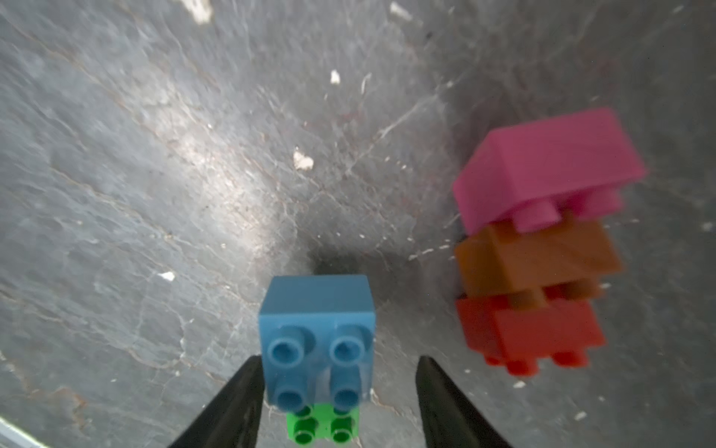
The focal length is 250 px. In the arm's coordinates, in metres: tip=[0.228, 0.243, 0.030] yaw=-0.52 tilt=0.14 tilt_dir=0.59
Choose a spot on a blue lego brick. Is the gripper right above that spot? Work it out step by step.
Blue lego brick: pixel (317, 314)
Where the gripper would land: (343, 325)
Error right in the image ~ -0.009 m
Error up in the image ~ 0.035 m
Image right, in the arm's axes = (cos(yaw), sin(yaw)) = (cos(-0.52), sin(-0.52)) = (0.868, -0.497)
Image up, in the arm's axes = (-sin(yaw), cos(yaw)) = (0.497, 0.868)
Move = error right * image right + error up * image up = -0.009 * (0.868, -0.497) + 0.035 * (0.497, 0.868) = (0.010, 0.035) m
Target = tip + move = (0.228, 0.243) + (0.010, 0.035) = (0.238, 0.278) m
Distance to move = sqrt(0.010**2 + 0.035**2) = 0.036 m
Lined up (within 0.02 m)? 0.036 >= 0.02, so no
